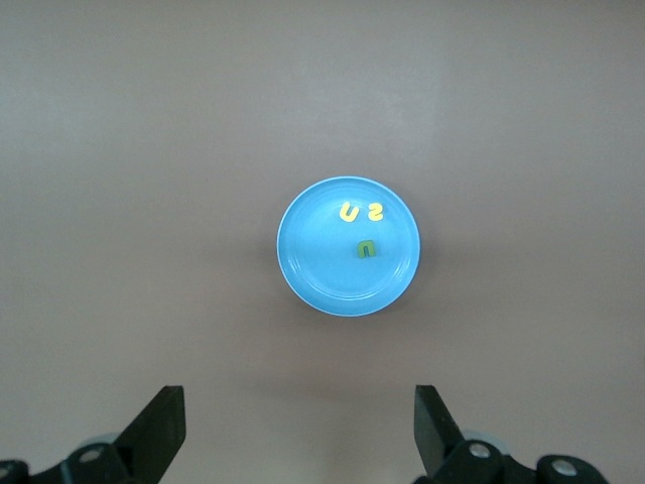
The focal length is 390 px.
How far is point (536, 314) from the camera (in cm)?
55.8
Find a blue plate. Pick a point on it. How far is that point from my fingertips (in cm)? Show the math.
Where the fingertips would meet: pixel (301, 394), depth ≈ 16.4 cm
Blue plate: pixel (348, 234), depth ≈ 55.7 cm
Forward = object depth − fingertip depth = 55.7 − 16.4 = 39.3 cm
Right of the fingertips ≈ 4.2 cm
Down from the fingertips ≈ -7.9 cm
Distance = √(forward² + right² + down²) = √(39.3² + 4.2² + (-7.9)²) = 40.3 cm
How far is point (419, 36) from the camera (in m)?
0.504
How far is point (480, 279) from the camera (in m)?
0.556
